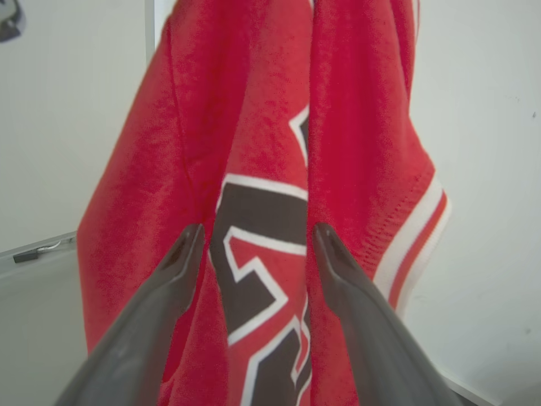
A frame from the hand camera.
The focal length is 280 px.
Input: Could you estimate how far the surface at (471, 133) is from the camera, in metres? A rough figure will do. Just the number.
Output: 0.45
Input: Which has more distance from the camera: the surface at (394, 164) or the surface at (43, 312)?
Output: surface at (43, 312)
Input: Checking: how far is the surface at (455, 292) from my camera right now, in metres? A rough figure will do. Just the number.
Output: 0.51
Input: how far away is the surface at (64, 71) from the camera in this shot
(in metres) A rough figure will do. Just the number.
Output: 0.57
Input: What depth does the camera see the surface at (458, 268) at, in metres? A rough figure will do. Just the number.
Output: 0.50
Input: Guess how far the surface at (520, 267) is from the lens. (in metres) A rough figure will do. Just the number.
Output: 0.44
